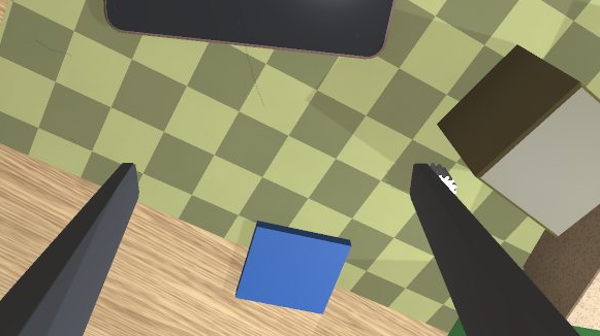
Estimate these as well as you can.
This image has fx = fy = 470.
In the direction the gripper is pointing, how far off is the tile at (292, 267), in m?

Something like 0.12 m.

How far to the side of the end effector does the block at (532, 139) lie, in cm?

Just about 12 cm to the right.

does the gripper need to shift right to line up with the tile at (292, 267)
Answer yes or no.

yes

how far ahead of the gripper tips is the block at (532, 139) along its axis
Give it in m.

0.06 m forward.

